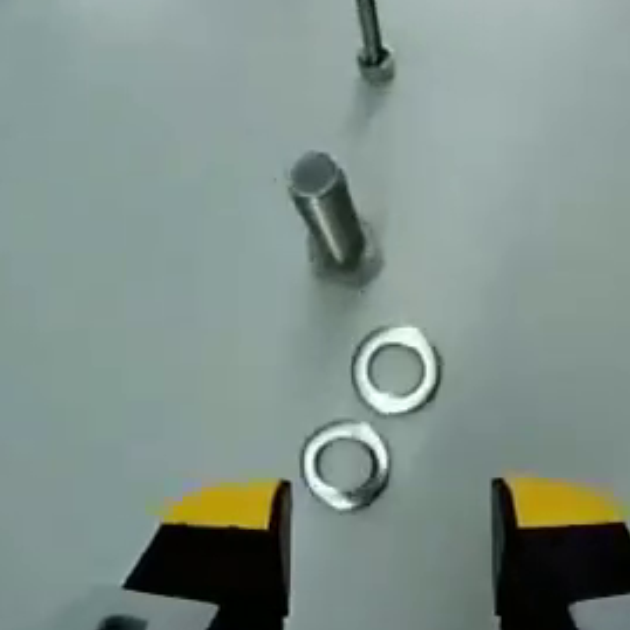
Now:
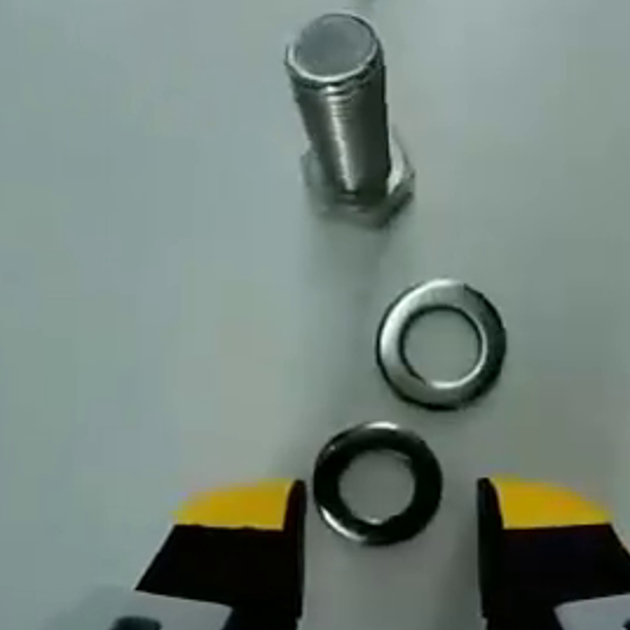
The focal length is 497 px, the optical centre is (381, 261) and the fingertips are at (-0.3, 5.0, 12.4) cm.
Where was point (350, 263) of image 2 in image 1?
[335, 312]
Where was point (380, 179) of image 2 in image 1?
[356, 255]
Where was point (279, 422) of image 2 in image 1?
[266, 429]
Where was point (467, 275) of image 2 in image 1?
[421, 321]
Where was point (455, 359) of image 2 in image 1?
[406, 382]
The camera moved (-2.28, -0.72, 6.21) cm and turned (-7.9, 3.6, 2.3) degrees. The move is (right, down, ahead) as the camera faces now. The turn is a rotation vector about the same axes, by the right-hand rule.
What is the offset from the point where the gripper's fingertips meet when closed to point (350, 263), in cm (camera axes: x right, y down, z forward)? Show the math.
In image 1: (335, 312)
Lens distortion: small
With the camera's turn undone = (335, 312) rotated by (7.9, -3.6, -2.3) degrees = (304, 246)
Parallax in x = 304 − 350 = -46 px
Pixels from centre = 304 − 381 = -77 px
Depth = (focal length × move right − pixels from centre × move ahead) ÷ parallax = (497 × (-2.28) − (-77) × 6.21) ÷ (-46) = (-1133.16 − (-478.17)) ÷ (-46) = -654.99 ÷ (-46) = 14.2 cm
Right of the camera = (x − centre x) × depth ÷ focal length = (350 − 381) × 14.2 ÷ 497 = -0.9 cm
Down from the camera = (y − centre y) × depth ÷ focal length = (263 − 261) × 14.2 ÷ 497 = 0.1 cm
Offset = (right, down, depth) − fingertips = (-0.9, 0.1, 14.2) − (-0.3, 5.0, 12.4) = (-0.6, -4.9, 1.8) cm
Between the fingers? no
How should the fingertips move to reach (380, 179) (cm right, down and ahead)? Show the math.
In image 1: (356, 255)
Lens distortion: small
With the camera's turn undone = (356, 255) rotated by (7.9, -3.6, -2.3) degrees = (322, 187)
Parallax in x = 322 − 380 = -58 px
Pixels from centre = 322 − 381 = -59 px
Depth = (focal length × move right − pixels from centre × move ahead) ÷ parallax = (497 × (-2.28) − (-59) × 6.21) ÷ (-58) = (-1133.16 − (-366.39)) ÷ (-58) = -766.77 ÷ (-58) = 13.2 cm
Right of the camera = (x − centre x) × depth ÷ focal length = (380 − 381) × 13.2 ÷ 497 = 0.0 cm
Down from the camera = (y − centre y) × depth ÷ focal length = (179 − 261) × 13.2 ÷ 497 = -2.2 cm
Offset = (right, down, depth) − fingertips = (0.0, -2.2, 13.2) − (-0.3, 5.0, 12.4) = (0.3, -7.2, 0.8) cm
Between the fingers? no
